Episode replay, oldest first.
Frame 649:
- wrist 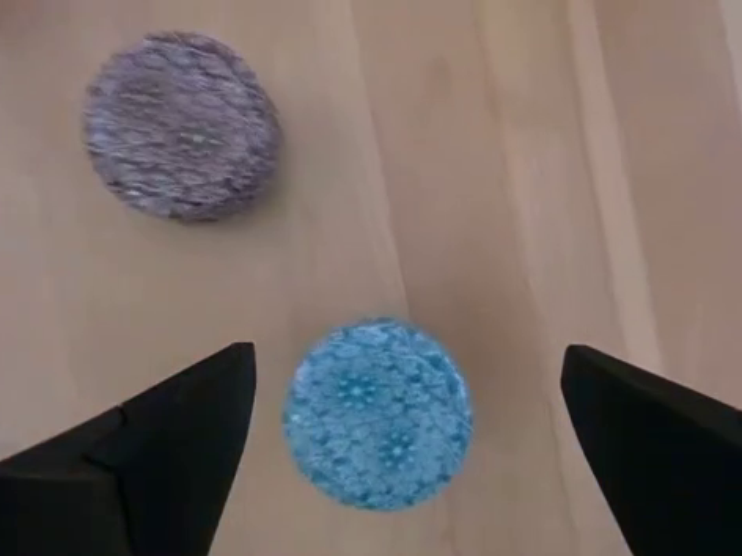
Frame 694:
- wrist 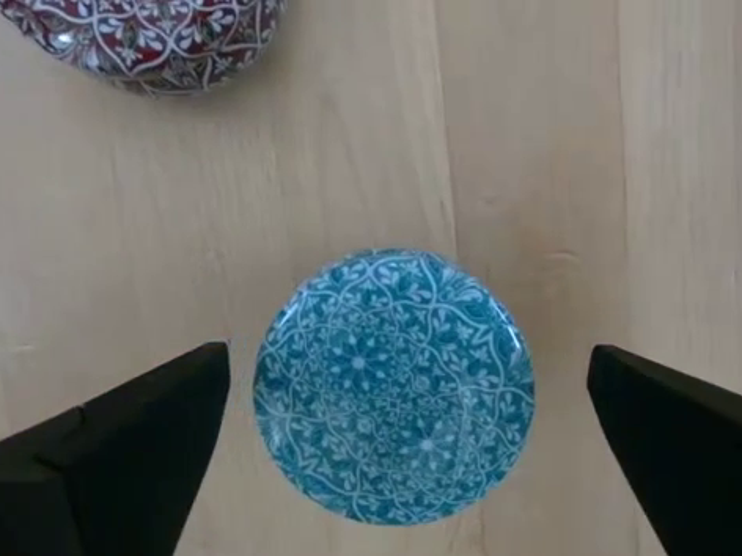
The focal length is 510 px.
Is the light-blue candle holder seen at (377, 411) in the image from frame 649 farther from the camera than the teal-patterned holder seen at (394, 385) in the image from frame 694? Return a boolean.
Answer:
true
